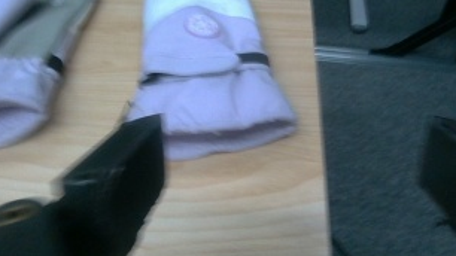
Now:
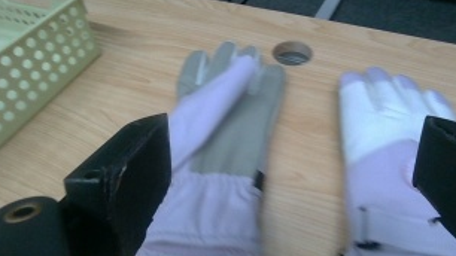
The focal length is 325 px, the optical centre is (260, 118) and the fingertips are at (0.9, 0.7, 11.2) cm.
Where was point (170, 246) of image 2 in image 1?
out of view
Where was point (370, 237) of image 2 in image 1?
[149, 72]
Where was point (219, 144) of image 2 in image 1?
[9, 41]
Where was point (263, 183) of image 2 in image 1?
[65, 71]
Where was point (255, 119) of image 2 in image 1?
[53, 20]
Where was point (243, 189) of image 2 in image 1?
[30, 66]
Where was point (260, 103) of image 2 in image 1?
[61, 9]
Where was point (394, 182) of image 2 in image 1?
[178, 34]
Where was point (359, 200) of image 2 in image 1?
[148, 54]
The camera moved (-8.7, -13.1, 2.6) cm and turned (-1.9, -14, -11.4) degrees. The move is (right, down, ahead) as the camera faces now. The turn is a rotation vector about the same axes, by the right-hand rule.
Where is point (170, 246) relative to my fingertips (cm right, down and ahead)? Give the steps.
Same point in image 1: out of view, so can't triangulate
Depth: about 22.1 cm
Right of the camera = (x - centre x) * depth / focal length = (170 - 260) * 22.1 / 325 = -6.1 cm
Down from the camera = (y - centre y) * depth / focal length = (246 - 118) * 22.1 / 325 = 8.7 cm
Offset = (right, down, depth) - fingertips = (-6.1, 8.7, 22.1) - (0.9, 0.7, 11.2) = (-7.0, 8.0, 10.9) cm
Between the fingers? no
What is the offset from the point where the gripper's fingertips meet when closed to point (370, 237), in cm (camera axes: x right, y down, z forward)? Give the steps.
Same point in image 1: (149, 72)
Lens distortion: small
Without the rotation = (149, 72) rotated by (1.9, 14, 11.4) degrees = (243, 51)
Shift in y = 51 - 237 = -186 px
Pixels from centre = 51 - 118 = -67 px
Depth = (focal length * move down - pixels from centre * move ahead) / shift = (325 * (-13.1) - (-67) * 2.6) / (-186) = (-4257.5 - (-174.2)) / (-186) = -4083.3 / (-186) = 22.0 cm
Right of the camera = (x - centre x) * depth / focal length = (370 - 260) * 22.0 / 325 = 7.4 cm
Down from the camera = (y - centre y) * depth / focal length = (237 - 118) * 22.0 / 325 = 8.1 cm
Offset = (right, down, depth) - fingertips = (7.4, 8.1, 22.0) - (0.9, 0.7, 11.2) = (6.5, 7.4, 10.8) cm
Between the fingers? no
